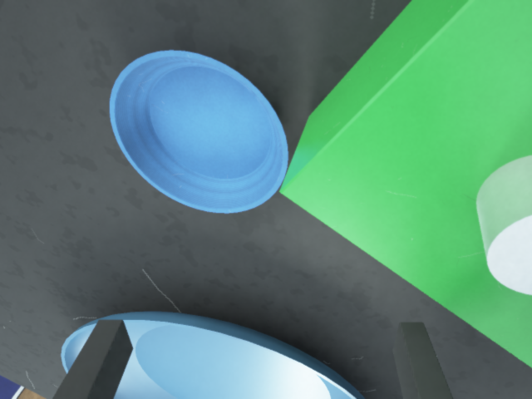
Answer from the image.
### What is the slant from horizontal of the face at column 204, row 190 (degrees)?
roughly 55 deg

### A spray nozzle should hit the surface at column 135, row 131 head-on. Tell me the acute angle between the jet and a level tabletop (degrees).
roughly 35 deg

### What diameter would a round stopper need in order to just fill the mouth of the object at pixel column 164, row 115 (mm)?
roughly 52mm

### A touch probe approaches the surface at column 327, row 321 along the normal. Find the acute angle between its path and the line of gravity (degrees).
roughly 0 deg

